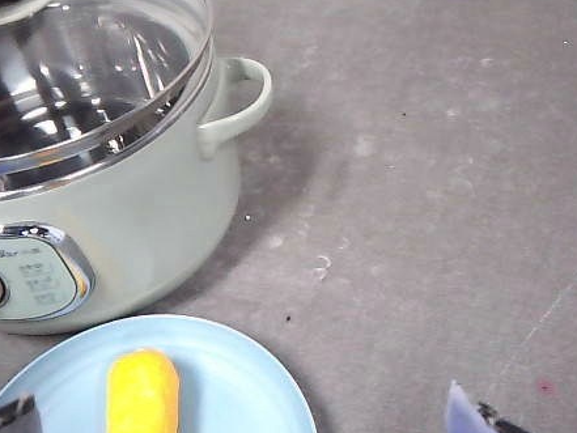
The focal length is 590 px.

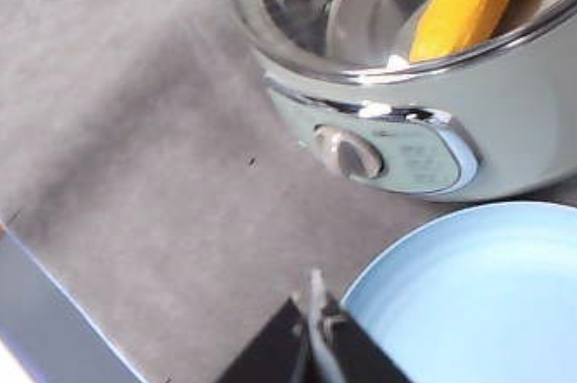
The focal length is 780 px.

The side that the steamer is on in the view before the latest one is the left.
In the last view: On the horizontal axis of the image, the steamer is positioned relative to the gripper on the right.
